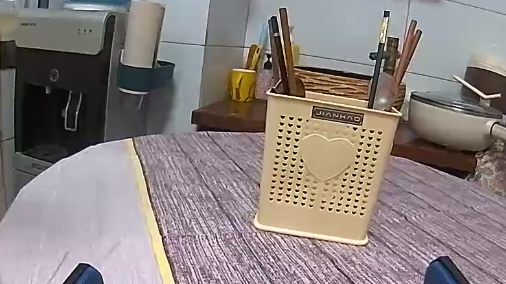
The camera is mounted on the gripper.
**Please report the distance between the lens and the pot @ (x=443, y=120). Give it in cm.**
95.5 cm or so.

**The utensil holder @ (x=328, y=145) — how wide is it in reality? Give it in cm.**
12.9 cm wide.

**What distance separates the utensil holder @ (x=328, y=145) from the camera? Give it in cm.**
I'd say 40.6 cm.

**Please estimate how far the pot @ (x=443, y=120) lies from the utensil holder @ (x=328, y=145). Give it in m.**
0.683 m or so.

